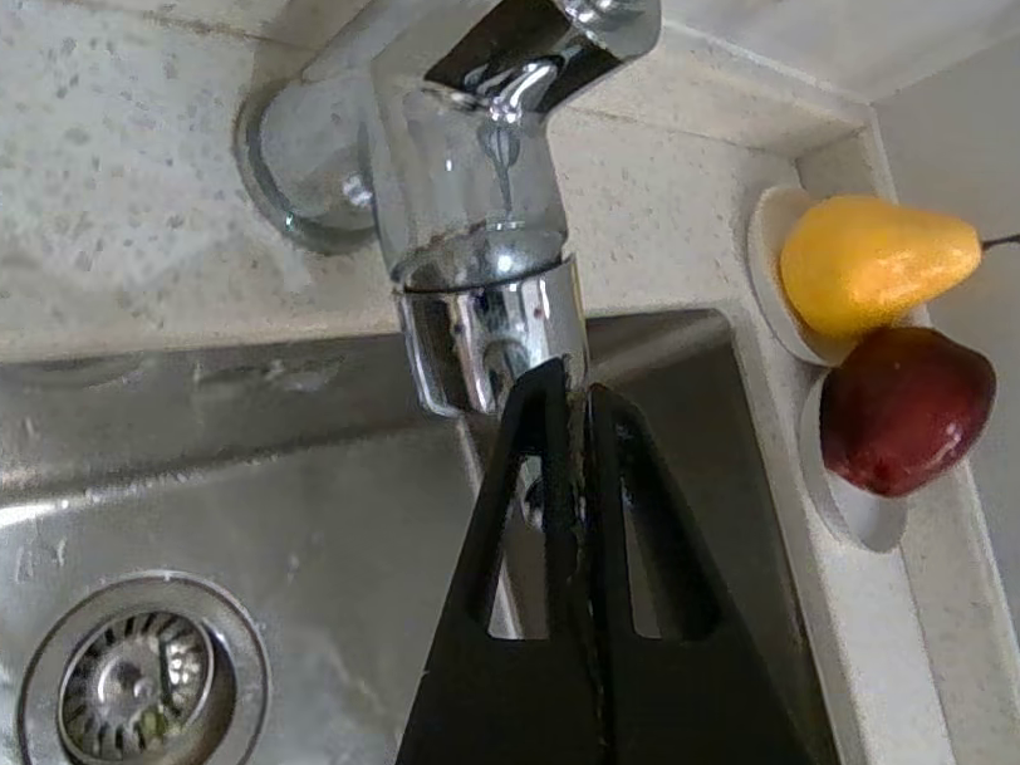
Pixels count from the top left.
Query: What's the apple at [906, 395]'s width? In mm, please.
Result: 75 mm
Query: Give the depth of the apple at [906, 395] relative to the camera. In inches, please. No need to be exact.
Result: 16 in
